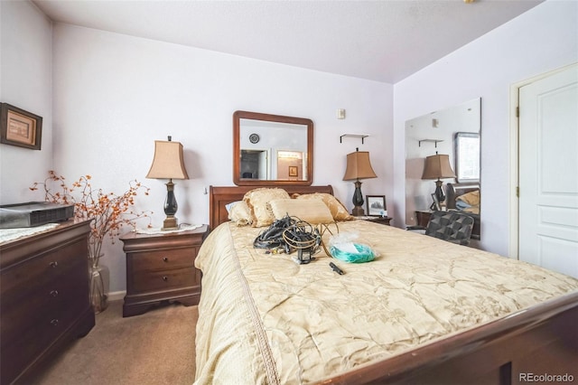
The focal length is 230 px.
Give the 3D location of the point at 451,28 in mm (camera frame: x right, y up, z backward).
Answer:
(1532, 1549, -2166)

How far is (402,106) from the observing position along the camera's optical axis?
3.25 meters

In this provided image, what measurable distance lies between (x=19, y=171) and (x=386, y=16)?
3.21 m

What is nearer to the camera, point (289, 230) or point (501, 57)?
point (289, 230)

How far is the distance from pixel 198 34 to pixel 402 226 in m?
3.39

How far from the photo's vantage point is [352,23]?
6.86 ft

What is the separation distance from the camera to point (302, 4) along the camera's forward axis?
1.86 metres

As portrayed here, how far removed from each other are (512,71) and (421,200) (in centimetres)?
151

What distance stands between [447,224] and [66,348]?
11.1 feet

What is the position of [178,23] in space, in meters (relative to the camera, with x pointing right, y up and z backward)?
(-1.00, 1.54, -2.08)

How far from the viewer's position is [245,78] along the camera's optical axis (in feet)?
8.70

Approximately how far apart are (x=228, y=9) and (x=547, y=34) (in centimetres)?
259

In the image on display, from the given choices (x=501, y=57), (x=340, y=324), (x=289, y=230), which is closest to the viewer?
(x=340, y=324)

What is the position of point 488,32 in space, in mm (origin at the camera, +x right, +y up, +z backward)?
(1926, 1550, -2217)

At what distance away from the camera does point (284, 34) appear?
7.32ft

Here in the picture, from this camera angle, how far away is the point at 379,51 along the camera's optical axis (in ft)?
8.26

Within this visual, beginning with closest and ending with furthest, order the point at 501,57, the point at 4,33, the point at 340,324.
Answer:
the point at 340,324 < the point at 4,33 < the point at 501,57

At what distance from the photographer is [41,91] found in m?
1.95

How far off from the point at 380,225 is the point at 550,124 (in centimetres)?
153

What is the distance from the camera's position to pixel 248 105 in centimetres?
266

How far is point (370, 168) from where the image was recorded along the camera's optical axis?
9.46 ft

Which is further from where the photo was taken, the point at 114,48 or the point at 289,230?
the point at 114,48

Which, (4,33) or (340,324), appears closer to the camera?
(340,324)
